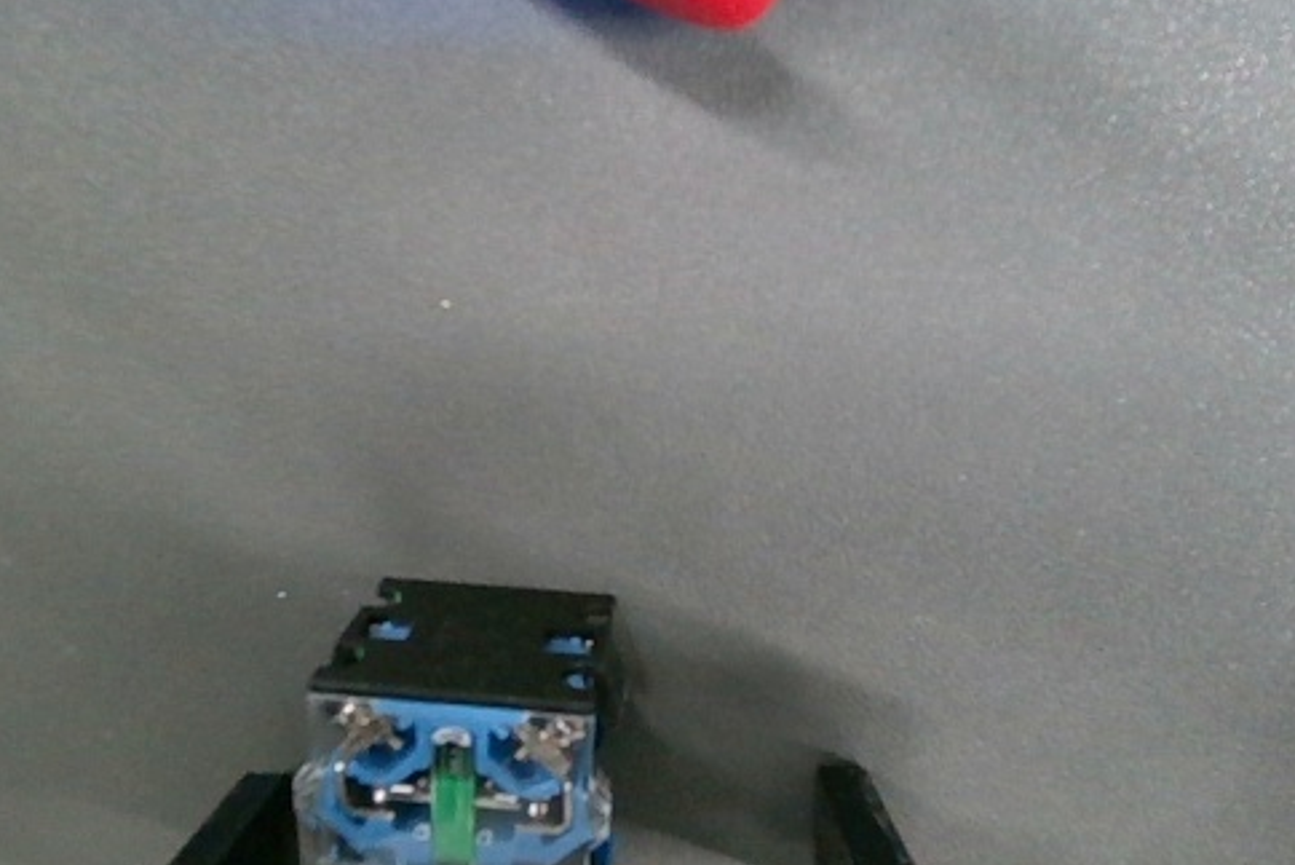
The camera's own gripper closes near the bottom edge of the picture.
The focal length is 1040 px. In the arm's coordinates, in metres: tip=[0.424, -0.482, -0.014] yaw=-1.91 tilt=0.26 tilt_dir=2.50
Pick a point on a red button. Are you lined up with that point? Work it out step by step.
Red button: at (461, 783)
Where the gripper would land: (558, 851)
Offset right in the image: about -0.005 m
Offset up in the image: about 0.038 m
Image right, in the arm's axes = (cos(yaw), sin(yaw)) = (cos(-1.91), sin(-1.91)) = (-0.333, -0.943)
Image up, in the arm's axes = (-sin(yaw), cos(yaw)) = (0.943, -0.333)
Move = offset right * image right + offset up * image up = -0.005 * (-0.333, -0.943) + 0.038 * (0.943, -0.333) = (0.037, -0.008) m
New position = tip + move = (0.424, -0.482) + (0.037, -0.008) = (0.461, -0.490) m
Distance to move = sqrt(0.037^2 + (-0.008)^2) = 0.038 m
Lined up (within 0.02 m)? 0.038 >= 0.02, so no
